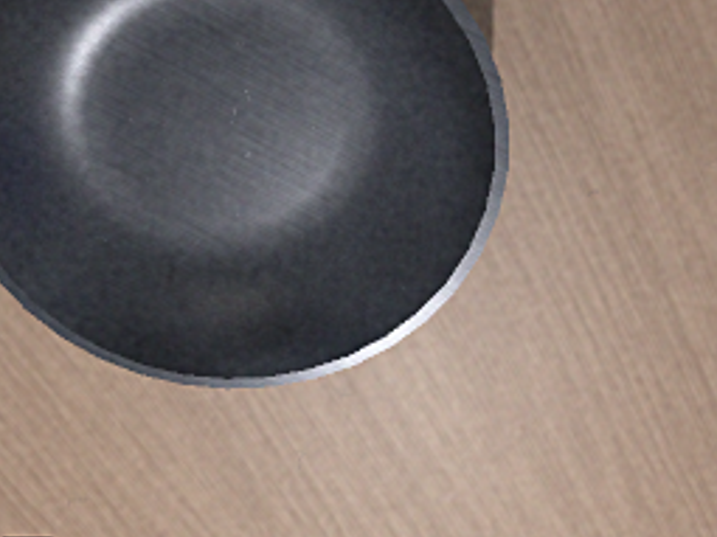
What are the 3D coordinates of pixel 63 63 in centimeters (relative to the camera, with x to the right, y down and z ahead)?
(-6.6, -4.6, 24.3)

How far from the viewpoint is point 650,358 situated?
300 mm

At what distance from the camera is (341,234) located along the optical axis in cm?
27.1

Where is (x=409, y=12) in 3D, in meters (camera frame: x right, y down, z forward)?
(0.011, -0.054, 0.233)

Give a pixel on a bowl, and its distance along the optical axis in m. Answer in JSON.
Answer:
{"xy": [223, 133], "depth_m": 0.256}

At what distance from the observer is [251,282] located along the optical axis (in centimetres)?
27.6

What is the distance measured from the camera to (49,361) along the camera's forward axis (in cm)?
29.5

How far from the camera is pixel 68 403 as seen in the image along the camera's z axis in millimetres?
303

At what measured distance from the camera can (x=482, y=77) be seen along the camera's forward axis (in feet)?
0.762

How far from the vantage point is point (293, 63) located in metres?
0.247

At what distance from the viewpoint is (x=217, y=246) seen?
0.895 ft
